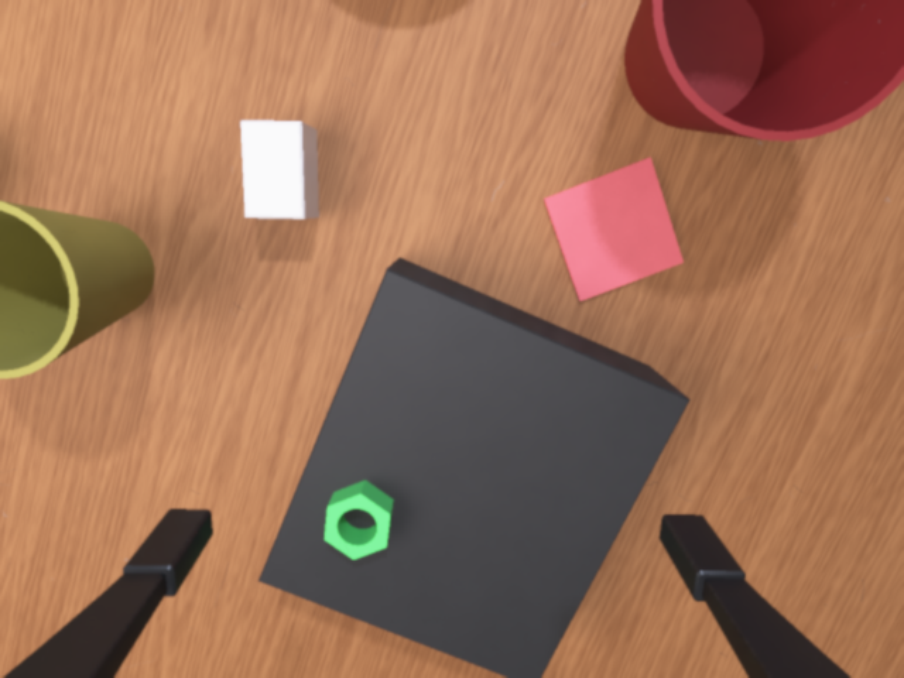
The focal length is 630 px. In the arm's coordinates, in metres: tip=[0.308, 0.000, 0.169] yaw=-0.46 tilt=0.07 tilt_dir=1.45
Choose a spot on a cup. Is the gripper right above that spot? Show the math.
Cup: at (41, 288)
Going straight down, the gripper lands at: (446, 387)
Offset right in the image ≈ -0.189 m
Offset up in the image ≈ 0.032 m
Image right, in the arm's axes = (cos(yaw), sin(yaw)) = (cos(-0.46), sin(-0.46)) = (0.896, -0.444)
Image up, in the arm's axes = (-sin(yaw), cos(yaw)) = (0.444, 0.896)
Move = offset right × image right + offset up × image up = -0.189 × (0.896, -0.444) + 0.032 × (0.444, 0.896) = (-0.155, 0.113) m
Target = tip + move = (0.308, 0.000) + (-0.155, 0.113) = (0.153, 0.113) m
Length of the move = √((-0.155)² + 0.113²) = 0.192 m
Lined up (within 0.02 m)? 0.192 ≥ 0.02, so no
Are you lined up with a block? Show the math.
Block: at (280, 170)
Going straight down, the gripper lands at: (446, 387)
Offset right in the image ≈ -0.073 m
Offset up in the image ≈ 0.087 m
Image right, in the arm's axes = (cos(yaw), sin(yaw)) = (cos(-0.46), sin(-0.46)) = (0.896, -0.444)
Image up, in the arm's axes = (-sin(yaw), cos(yaw)) = (0.444, 0.896)
Move = offset right × image right + offset up × image up = -0.073 × (0.896, -0.444) + 0.087 × (0.444, 0.896) = (-0.027, 0.110) m
Target = tip + move = (0.308, 0.000) + (-0.027, 0.110) = (0.281, 0.110) m
Length of the move = √((-0.027)² + 0.110²) = 0.113 m
Lined up (within 0.02 m)? 0.113 ≥ 0.02, so no
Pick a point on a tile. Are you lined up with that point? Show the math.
Tile: at (613, 229)
Going straight down, the gripper lands at: (446, 387)
Offset right in the image ≈ 0.077 m
Offset up in the image ≈ 0.063 m
Image right, in the arm's axes = (cos(yaw), sin(yaw)) = (cos(-0.46), sin(-0.46)) = (0.896, -0.444)
Image up, in the arm's axes = (-sin(yaw), cos(yaw)) = (0.444, 0.896)
Move = offset right × image right + offset up × image up = 0.077 × (0.896, -0.444) + 0.063 × (0.444, 0.896) = (0.097, 0.022) m
Target = tip + move = (0.308, 0.000) + (0.097, 0.022) = (0.405, 0.022) m
Length of the move = √(0.097² + 0.022²) = 0.099 m
Lined up (within 0.02 m)? 0.099 ≥ 0.02, so no
